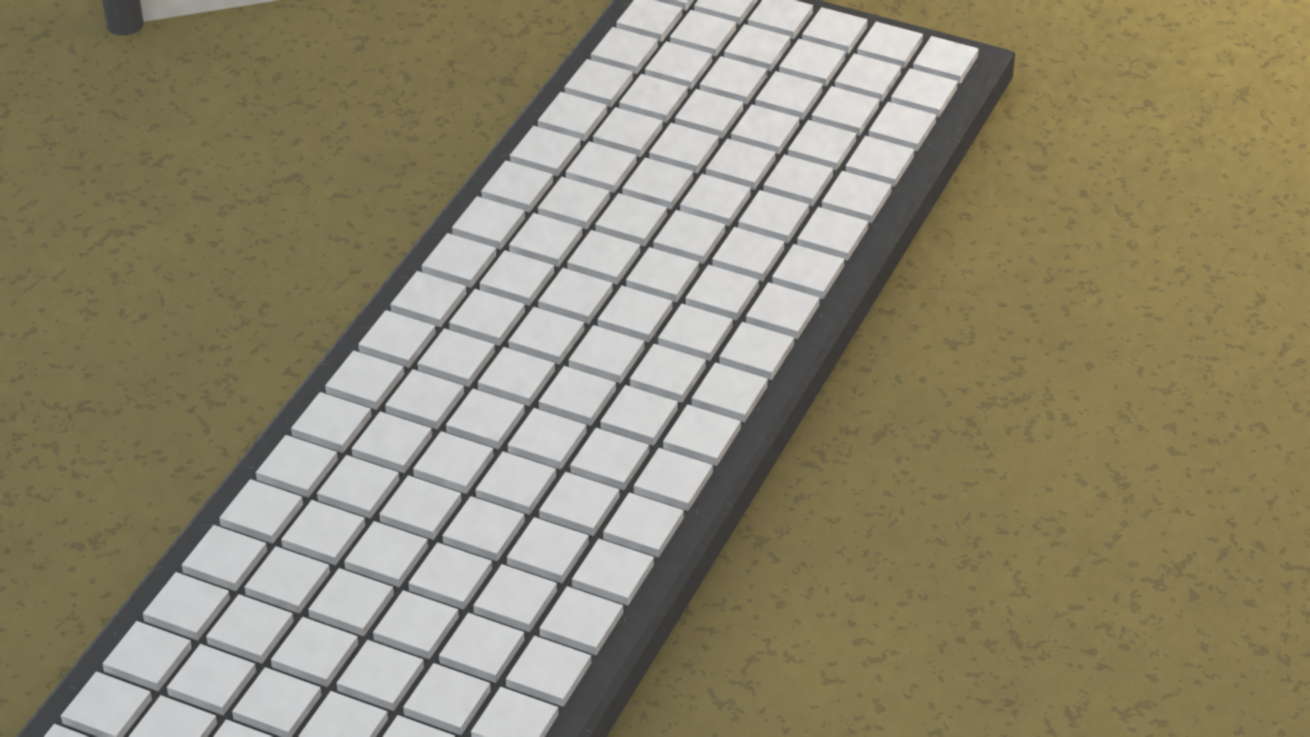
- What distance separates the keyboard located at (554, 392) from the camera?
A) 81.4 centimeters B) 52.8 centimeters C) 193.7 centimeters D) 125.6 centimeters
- A) 81.4 centimeters
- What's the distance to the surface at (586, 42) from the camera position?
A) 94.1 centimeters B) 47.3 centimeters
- A) 94.1 centimeters
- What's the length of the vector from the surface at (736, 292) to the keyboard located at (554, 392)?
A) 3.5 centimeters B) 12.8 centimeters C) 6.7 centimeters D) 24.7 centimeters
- C) 6.7 centimeters
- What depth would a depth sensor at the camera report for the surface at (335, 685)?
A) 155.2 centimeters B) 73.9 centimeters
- B) 73.9 centimeters
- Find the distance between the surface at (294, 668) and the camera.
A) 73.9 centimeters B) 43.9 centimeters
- A) 73.9 centimeters
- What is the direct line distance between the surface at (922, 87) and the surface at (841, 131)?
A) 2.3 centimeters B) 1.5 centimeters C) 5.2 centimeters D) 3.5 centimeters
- D) 3.5 centimeters
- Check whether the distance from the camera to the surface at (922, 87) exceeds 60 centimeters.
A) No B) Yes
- B) Yes
